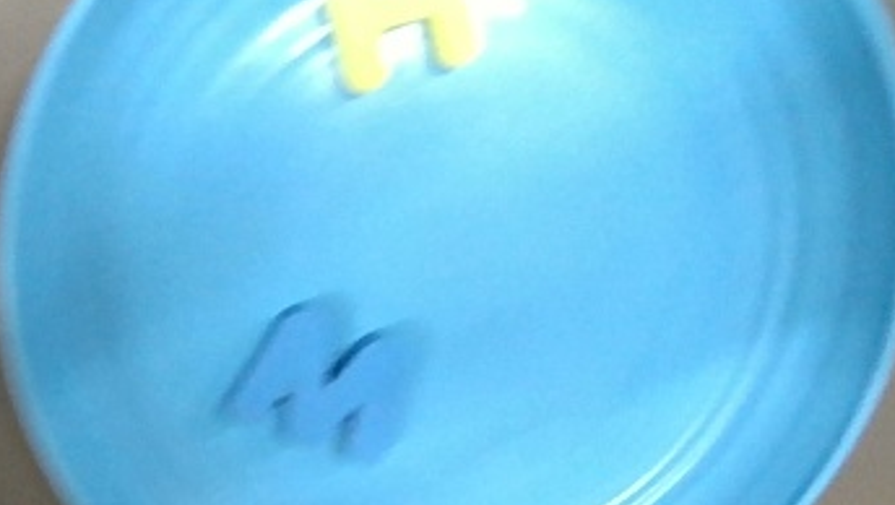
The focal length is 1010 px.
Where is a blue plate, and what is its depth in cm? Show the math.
Position in the image: (440, 339)
Opposite edges: (33, 90), (894, 353)
Apparent size = sqrt((894 - 33)^2 + (353 - 90)^2) = 900 px
Actual size ≈ 19.3 cm
Depth = focal length * actual size / apparent size = 1010 * 19.3 / 900 = 21.7 cm
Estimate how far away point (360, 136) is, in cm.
22.2
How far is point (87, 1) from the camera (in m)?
0.187
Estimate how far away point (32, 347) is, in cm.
21.0
